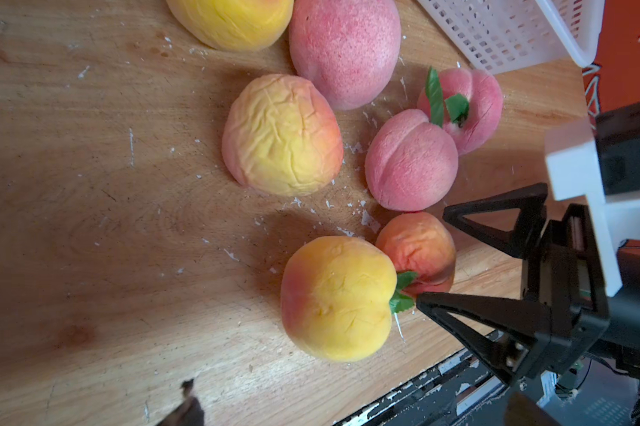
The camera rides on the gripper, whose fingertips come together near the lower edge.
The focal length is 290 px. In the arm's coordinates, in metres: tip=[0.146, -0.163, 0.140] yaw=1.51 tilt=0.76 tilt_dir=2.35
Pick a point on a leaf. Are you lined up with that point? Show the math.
Leaf: pixel (433, 82)
Going straight down, the gripper lands at: (249, 338)
Gap right in the image ≈ 0.117 m
Gap up in the image ≈ 0.176 m
Image right, in the arm's axes = (cos(yaw), sin(yaw)) = (cos(1.51), sin(1.51)) = (0.061, 0.998)
Image up, in the arm's axes = (-sin(yaw), cos(yaw)) = (-0.998, 0.061)
Move = gap right × image right + gap up × image up = 0.117 × (0.061, 0.998) + 0.176 × (-0.998, 0.061) = (-0.169, 0.128) m
Target = tip + move = (0.146, -0.163) + (-0.169, 0.128) = (-0.023, -0.035) m
Length of the move = √((-0.169)² + 0.128²) = 0.212 m
Lined up (within 0.02 m)? 0.212 ≥ 0.02, so no
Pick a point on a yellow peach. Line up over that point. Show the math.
Yellow peach: pixel (339, 274)
Going straight down, the gripper lands at: (249, 338)
Gap right in the image ≈ 0.033 m
Gap up in the image ≈ 0.042 m
Image right, in the arm's axes = (cos(yaw), sin(yaw)) = (cos(1.51), sin(1.51)) = (0.061, 0.998)
Image up, in the arm's axes = (-sin(yaw), cos(yaw)) = (-0.998, 0.061)
Move = gap right × image right + gap up × image up = 0.033 × (0.061, 0.998) + 0.042 × (-0.998, 0.061) = (-0.040, 0.035) m
Target = tip + move = (0.146, -0.163) + (-0.040, 0.035) = (0.106, -0.128) m
Length of the move = √((-0.040)² + 0.035²) = 0.053 m
Lined up already (within 0.02 m)? 0.053 ≥ 0.02, so no
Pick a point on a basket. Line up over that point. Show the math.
Basket: pixel (508, 34)
Going straight down, the gripper lands at: (249, 338)
Gap right in the image ≈ 0.234 m
Gap up in the image ≈ 0.265 m
Image right, in the arm's axes = (cos(yaw), sin(yaw)) = (cos(1.51), sin(1.51)) = (0.061, 0.998)
Image up, in the arm's axes = (-sin(yaw), cos(yaw)) = (-0.998, 0.061)
Move = gap right × image right + gap up × image up = 0.234 × (0.061, 0.998) + 0.265 × (-0.998, 0.061) = (-0.250, 0.250) m
Target = tip + move = (0.146, -0.163) + (-0.250, 0.250) = (-0.104, 0.087) m
Length of the move = √((-0.250)² + 0.250²) = 0.354 m
Lined up already (within 0.02 m)? 0.354 ≥ 0.02, so no
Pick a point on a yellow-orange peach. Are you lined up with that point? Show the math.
Yellow-orange peach: pixel (416, 241)
Going straight down, the gripper lands at: (249, 338)
Gap right in the image ≈ 0.103 m
Gap up in the image ≈ 0.063 m
Image right, in the arm's axes = (cos(yaw), sin(yaw)) = (cos(1.51), sin(1.51)) = (0.061, 0.998)
Image up, in the arm's axes = (-sin(yaw), cos(yaw)) = (-0.998, 0.061)
Move = gap right × image right + gap up × image up = 0.103 × (0.061, 0.998) + 0.063 × (-0.998, 0.061) = (-0.057, 0.107) m
Target = tip + move = (0.146, -0.163) + (-0.057, 0.107) = (0.089, -0.056) m
Length of the move = √((-0.057)² + 0.107²) = 0.121 m
Lined up (within 0.02 m)? 0.121 ≥ 0.02, so no
